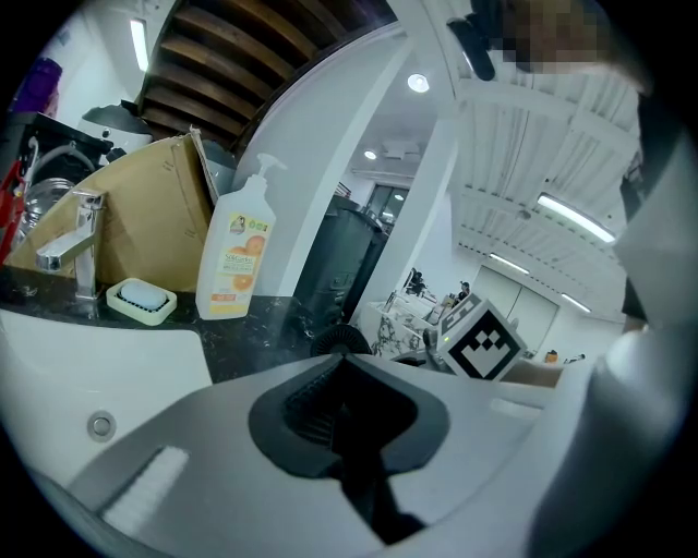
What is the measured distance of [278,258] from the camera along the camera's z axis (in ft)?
2.508

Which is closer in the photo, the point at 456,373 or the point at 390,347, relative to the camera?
the point at 456,373

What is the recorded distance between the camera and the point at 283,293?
76.7 centimetres

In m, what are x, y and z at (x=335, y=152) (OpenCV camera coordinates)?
(-0.045, -0.547, 0.622)

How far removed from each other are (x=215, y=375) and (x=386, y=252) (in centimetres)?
133.2

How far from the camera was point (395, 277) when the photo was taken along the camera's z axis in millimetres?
1291

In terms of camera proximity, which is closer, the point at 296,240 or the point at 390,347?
the point at 296,240

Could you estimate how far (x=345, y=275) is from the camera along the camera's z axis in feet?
3.783

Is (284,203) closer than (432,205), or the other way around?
(284,203)

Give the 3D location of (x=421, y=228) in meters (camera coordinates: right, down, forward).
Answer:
(0.594, -0.377, 1.196)

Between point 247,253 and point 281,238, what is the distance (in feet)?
1.795

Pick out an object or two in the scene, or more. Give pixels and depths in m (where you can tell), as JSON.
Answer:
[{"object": "box", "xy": [131, 217]}, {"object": "soap dish", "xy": [142, 301]}, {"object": "soap bottle", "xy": [236, 253], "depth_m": 0.240}]

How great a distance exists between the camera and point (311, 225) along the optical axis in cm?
71.5

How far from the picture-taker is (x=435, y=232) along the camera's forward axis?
5.075m

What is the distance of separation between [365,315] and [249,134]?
2343mm

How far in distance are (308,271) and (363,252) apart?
1.543ft

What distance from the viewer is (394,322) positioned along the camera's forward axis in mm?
874

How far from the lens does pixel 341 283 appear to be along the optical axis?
116.4 centimetres
